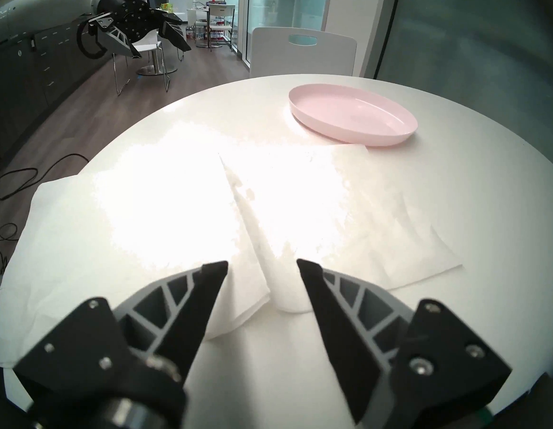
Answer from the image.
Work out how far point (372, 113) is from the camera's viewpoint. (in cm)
approx. 35.4cm
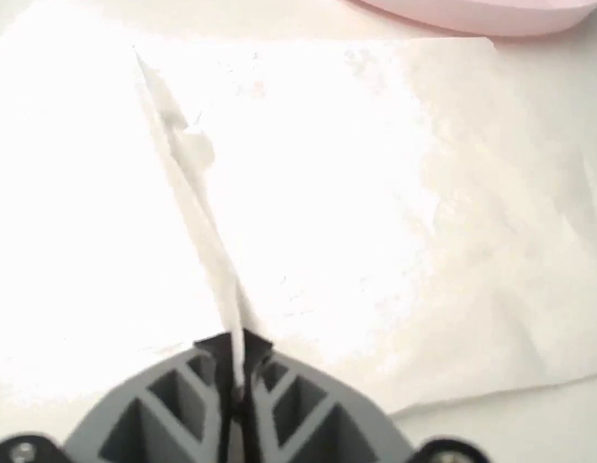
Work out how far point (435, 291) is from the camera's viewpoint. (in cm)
approx. 15.2cm
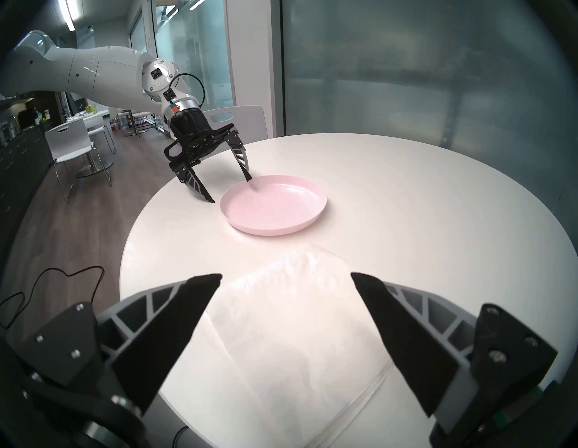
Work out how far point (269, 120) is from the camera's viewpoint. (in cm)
approx. 137.3cm
